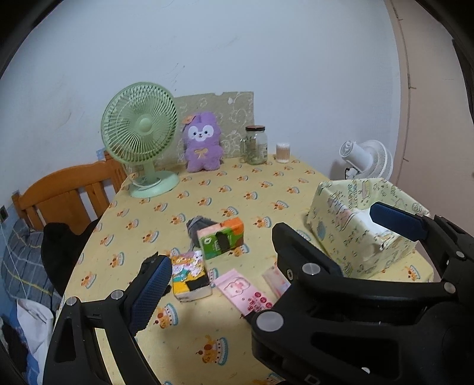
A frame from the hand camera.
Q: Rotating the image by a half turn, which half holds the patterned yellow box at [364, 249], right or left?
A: Left
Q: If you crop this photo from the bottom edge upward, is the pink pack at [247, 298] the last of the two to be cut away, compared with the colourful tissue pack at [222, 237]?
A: No
